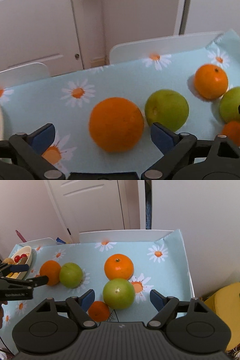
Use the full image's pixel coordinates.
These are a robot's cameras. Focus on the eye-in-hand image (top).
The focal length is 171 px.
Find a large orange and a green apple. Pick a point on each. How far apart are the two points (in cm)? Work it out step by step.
Large orange: at (116, 123), depth: about 16.6 cm
Green apple: at (167, 110), depth: about 17.5 cm
Gap across the image: about 5.8 cm
Depth gap = 17.5 - 16.6 = 0.9 cm
Total distance = sqrt(gap across the image^2 + depth gap^2) = sqrt(5.8^2 + 0.9^2) = 5.9 cm
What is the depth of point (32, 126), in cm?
22.0
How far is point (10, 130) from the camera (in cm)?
21.6
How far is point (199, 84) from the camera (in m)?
0.23
